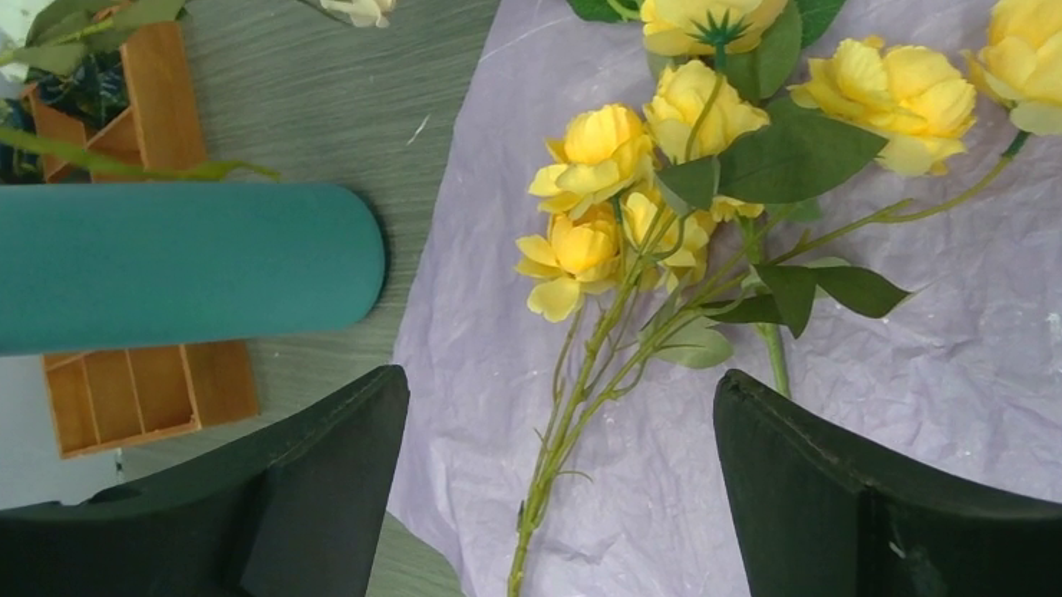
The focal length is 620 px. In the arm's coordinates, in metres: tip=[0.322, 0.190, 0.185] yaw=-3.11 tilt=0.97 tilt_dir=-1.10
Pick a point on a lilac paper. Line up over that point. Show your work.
Lilac paper: at (1012, 381)
Going straight down, the gripper lands at: (747, 335)
Gap right in the picture ≈ 0.103 m
Gap up in the picture ≈ -0.013 m
Picture right, in the arm's axes = (cos(yaw), sin(yaw)) = (cos(-3.11), sin(-3.11)) = (-1.000, -0.032)
Picture up, in the arm's axes = (-sin(yaw), cos(yaw)) = (0.032, -1.000)
Move = gap right · picture right + gap up · picture up = 0.103 · (-1.000, -0.032) + (-0.013) · (0.032, -1.000) = (-0.103, 0.010) m
Goal = tip + move = (0.322, 0.190) + (-0.103, 0.010) = (0.219, 0.200) m
Length of the move = √((-0.103)² + 0.010²) = 0.103 m
Lined up before the move (within 0.02 m)? 0.103 ≥ 0.02, so no
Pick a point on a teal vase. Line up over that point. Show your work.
Teal vase: at (116, 266)
Going straight down, the gripper lands at: (747, 335)
Gap right in the picture ≈ -0.240 m
Gap up in the picture ≈ 0.033 m
Picture right, in the arm's axes = (cos(yaw), sin(yaw)) = (cos(-3.11), sin(-3.11)) = (-1.000, -0.032)
Picture up, in the arm's axes = (-sin(yaw), cos(yaw)) = (0.032, -1.000)
Move = gap right · picture right + gap up · picture up = -0.240 · (-1.000, -0.032) + 0.033 · (0.032, -1.000) = (0.241, -0.025) m
Goal = tip + move = (0.322, 0.190) + (0.241, -0.025) = (0.563, 0.165) m
Length of the move = √(0.241² + (-0.025)²) = 0.242 m
Lined up before the move (within 0.02 m)? 0.242 ≥ 0.02, so no
